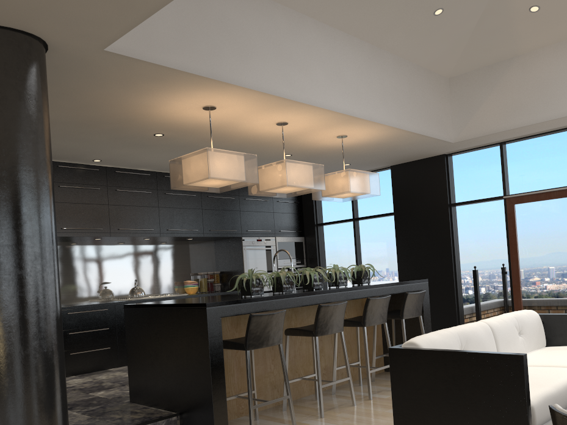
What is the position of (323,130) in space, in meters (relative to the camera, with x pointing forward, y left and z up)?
(5.84, -0.43, 0.87)

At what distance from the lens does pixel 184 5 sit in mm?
4070

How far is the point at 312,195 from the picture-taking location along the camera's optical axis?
6.07 meters

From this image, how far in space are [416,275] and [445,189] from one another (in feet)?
4.23

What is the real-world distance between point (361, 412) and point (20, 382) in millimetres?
2749

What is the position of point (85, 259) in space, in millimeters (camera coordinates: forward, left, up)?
(7173, 2627, -627)

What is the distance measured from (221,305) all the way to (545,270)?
4466 millimetres

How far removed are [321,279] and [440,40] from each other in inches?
118

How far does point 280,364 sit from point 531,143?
4257 millimetres

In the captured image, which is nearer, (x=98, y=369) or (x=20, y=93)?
(x=20, y=93)

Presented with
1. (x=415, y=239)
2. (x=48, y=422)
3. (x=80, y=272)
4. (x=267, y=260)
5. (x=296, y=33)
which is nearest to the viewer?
(x=48, y=422)

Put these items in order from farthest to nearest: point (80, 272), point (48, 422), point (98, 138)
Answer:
point (80, 272) > point (98, 138) > point (48, 422)

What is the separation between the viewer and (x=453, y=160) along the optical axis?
7.51 metres

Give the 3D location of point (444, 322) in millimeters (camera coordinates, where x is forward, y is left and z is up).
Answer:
(7369, -2239, -1527)

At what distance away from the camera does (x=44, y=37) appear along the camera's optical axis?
10.9 ft

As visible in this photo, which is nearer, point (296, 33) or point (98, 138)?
point (296, 33)

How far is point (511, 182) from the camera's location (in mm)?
6929

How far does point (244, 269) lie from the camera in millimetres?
8206

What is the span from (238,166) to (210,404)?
197cm

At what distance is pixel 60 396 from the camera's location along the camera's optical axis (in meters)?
3.09

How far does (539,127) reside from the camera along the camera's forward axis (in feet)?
20.9

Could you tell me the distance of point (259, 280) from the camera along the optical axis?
4529mm

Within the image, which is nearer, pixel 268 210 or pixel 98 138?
pixel 98 138
